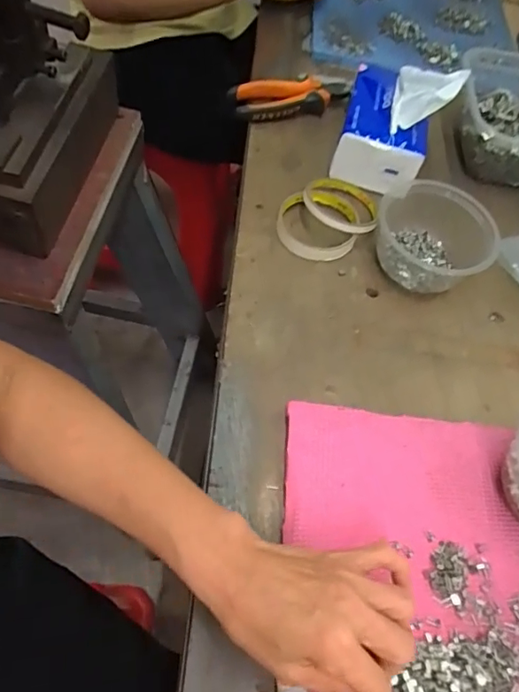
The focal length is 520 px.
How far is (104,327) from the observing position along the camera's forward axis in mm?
1223

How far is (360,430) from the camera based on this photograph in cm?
42.5

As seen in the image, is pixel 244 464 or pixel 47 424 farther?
pixel 244 464

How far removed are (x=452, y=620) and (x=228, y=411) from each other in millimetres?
220

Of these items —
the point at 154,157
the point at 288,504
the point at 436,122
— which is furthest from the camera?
the point at 154,157

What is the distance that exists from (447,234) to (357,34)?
0.372 metres

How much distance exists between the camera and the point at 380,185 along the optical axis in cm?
57.1

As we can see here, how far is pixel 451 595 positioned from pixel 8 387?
338 mm

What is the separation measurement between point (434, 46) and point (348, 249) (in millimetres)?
399

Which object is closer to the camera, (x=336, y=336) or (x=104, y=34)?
(x=336, y=336)

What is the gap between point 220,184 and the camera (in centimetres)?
108.0

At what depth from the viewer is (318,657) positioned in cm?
28.2

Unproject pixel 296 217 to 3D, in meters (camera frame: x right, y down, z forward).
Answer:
(0.038, -0.135, 0.546)

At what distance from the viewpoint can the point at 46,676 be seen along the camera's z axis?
477 mm

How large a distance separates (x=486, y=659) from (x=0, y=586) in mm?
424

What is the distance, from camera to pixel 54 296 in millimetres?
500

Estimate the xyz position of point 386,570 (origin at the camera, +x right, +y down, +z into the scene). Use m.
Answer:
(0.081, 0.143, 0.332)

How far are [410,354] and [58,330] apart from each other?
0.359 m

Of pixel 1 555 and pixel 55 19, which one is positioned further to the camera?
pixel 1 555

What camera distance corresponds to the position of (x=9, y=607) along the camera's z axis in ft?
1.610

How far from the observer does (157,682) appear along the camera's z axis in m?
0.489

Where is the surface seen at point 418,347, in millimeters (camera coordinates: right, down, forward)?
(149, 1, 489)

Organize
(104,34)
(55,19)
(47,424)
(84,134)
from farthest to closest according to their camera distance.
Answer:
(104,34) → (84,134) → (55,19) → (47,424)
